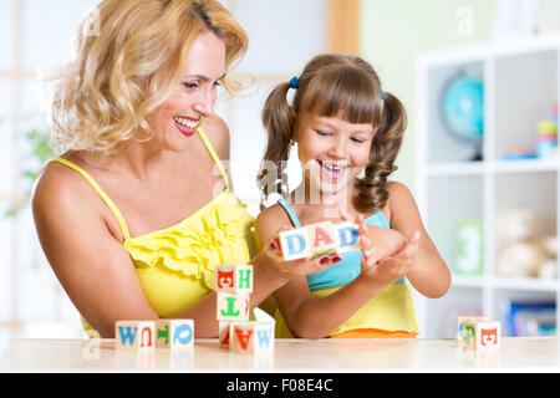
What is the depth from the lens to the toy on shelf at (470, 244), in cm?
317.8
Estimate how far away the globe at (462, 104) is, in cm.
323.0
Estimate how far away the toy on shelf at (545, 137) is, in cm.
291.8
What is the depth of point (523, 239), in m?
2.965
